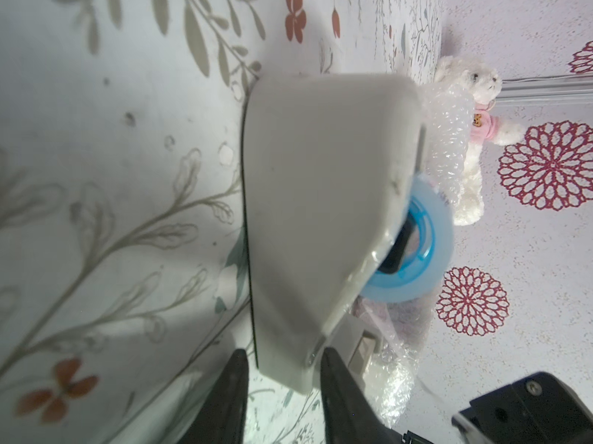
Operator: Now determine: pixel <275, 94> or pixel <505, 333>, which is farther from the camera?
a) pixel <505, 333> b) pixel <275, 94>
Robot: a
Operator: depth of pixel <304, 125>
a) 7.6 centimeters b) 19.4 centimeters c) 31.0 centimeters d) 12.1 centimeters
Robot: a
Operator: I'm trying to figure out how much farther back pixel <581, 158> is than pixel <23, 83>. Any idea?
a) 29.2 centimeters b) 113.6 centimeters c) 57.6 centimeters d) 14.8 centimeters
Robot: c
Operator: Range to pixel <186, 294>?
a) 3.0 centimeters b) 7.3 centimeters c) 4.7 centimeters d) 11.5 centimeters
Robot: b
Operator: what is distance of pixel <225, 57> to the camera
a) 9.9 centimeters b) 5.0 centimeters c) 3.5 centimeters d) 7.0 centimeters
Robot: d
